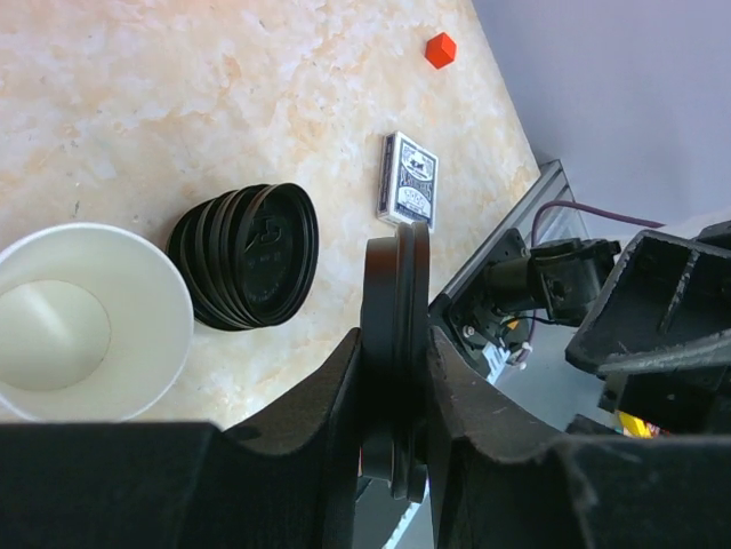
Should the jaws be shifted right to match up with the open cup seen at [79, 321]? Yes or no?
No

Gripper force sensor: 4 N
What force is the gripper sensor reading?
4 N

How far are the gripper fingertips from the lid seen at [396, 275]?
About 2.8 centimeters straight-line.

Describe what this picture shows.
A gripper holds something dark and round-edged above a mottled cream table with a white cup, a stack of black lids, a pack of playing cards and a small red cube, with part of a robot arm at the right.

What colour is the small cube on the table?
The small cube is red-orange.

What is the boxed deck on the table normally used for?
Playing card games

